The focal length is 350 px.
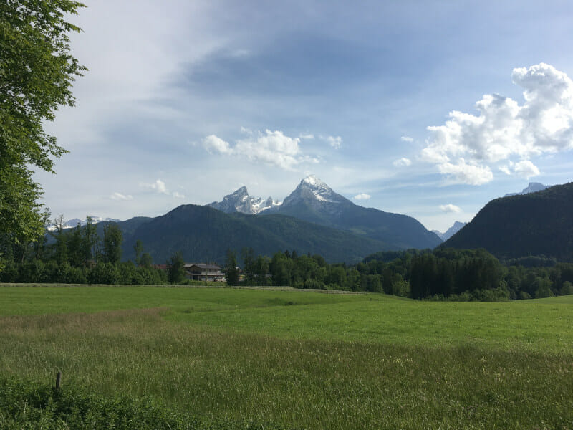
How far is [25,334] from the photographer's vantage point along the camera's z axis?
24.1 meters

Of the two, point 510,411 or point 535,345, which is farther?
point 535,345

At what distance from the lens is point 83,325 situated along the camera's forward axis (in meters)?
29.1

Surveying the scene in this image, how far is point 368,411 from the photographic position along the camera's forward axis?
1037cm

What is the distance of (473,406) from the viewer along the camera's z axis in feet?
34.5

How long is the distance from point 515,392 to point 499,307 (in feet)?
142

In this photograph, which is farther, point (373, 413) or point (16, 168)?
point (16, 168)

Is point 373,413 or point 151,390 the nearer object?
point 373,413

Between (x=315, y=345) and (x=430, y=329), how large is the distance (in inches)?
476

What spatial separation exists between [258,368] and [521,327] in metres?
24.1

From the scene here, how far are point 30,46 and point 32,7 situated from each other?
3.66m

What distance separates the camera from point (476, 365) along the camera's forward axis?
1492cm

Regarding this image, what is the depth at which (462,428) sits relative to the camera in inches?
355

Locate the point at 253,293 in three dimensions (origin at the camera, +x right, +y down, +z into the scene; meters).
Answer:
(-7.42, 17.48, 77.06)

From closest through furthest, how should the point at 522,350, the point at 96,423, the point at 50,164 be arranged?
the point at 96,423 < the point at 522,350 < the point at 50,164

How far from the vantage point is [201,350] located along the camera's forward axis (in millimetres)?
19438

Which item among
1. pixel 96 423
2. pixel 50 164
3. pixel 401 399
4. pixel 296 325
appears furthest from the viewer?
pixel 296 325

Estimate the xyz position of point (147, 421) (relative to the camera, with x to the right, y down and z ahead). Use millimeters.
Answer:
(-3597, 5363, 8977)

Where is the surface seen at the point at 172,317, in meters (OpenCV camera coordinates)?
(-13.22, 11.81, 40.03)

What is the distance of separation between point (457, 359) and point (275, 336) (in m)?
12.3

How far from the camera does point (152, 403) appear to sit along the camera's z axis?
9.80m

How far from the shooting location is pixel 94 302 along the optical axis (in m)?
55.8

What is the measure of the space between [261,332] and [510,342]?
655 inches
